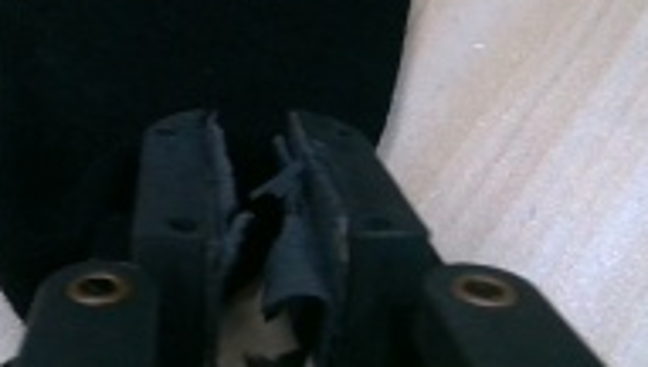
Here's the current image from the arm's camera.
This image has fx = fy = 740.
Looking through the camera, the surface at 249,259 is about 3.8 in away.
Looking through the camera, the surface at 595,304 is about 4.7 in away.
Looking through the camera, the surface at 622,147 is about 5.0 in away.
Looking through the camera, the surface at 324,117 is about 3.9 in away.
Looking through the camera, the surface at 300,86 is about 4.3 in away.
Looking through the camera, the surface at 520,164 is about 4.9 in away.
